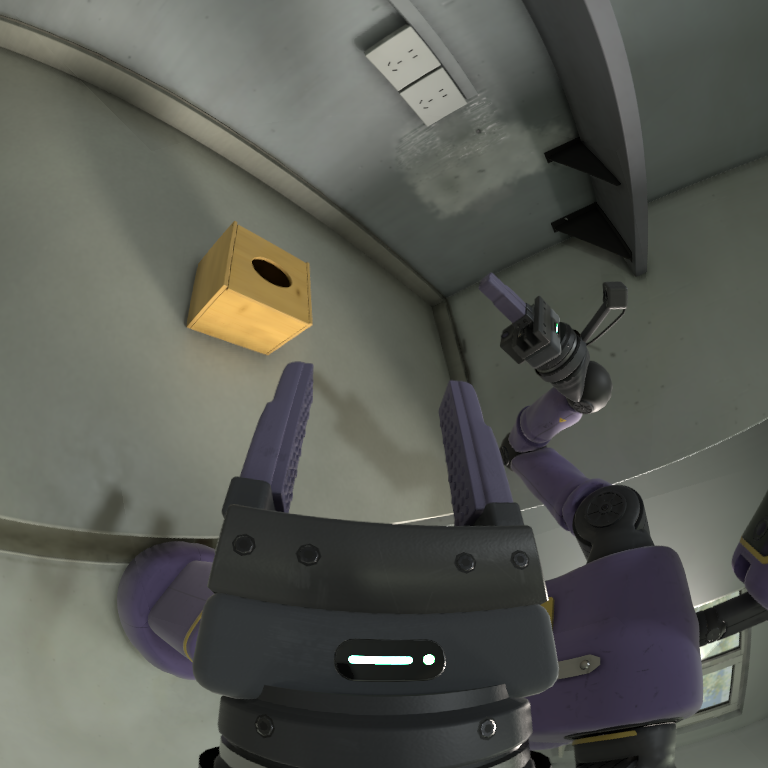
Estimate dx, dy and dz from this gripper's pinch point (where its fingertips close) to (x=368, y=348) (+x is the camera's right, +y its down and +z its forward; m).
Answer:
(-0.028, -0.069, 0.517)

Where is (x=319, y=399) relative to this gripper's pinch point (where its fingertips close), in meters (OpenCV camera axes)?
(-0.091, 0.021, 0.358)

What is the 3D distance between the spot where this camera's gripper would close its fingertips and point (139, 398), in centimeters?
27.4

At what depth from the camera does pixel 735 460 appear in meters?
1.31

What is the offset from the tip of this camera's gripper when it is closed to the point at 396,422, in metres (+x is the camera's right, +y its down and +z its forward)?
(0.025, 0.070, 0.503)

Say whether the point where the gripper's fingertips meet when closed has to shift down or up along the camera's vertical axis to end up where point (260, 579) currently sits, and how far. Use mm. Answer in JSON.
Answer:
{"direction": "down", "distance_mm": 35}

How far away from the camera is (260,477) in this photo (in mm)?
82

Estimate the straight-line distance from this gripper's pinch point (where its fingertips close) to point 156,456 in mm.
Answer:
262

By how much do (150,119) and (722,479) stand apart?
2.88m

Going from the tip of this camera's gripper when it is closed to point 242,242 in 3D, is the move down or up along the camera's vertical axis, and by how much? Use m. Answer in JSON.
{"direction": "up", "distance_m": 0.158}

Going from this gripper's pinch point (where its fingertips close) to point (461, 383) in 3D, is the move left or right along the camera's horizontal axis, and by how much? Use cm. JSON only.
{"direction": "right", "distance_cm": 3.1}

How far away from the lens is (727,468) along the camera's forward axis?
133.4cm

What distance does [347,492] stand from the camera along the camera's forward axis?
1.521ft

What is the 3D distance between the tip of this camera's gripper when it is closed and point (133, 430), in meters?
0.27

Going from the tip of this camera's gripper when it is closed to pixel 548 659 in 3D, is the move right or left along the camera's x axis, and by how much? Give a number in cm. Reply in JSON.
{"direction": "right", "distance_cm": 3.3}

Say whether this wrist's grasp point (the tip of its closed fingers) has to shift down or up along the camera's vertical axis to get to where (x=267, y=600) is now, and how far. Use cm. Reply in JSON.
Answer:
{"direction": "down", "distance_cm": 3.7}

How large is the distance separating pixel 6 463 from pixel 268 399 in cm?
30.9

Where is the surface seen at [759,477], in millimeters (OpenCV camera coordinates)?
(2353, 586, 1158)

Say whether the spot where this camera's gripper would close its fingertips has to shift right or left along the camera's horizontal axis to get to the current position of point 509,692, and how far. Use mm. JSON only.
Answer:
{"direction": "right", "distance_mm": 24}

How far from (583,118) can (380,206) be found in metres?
0.47
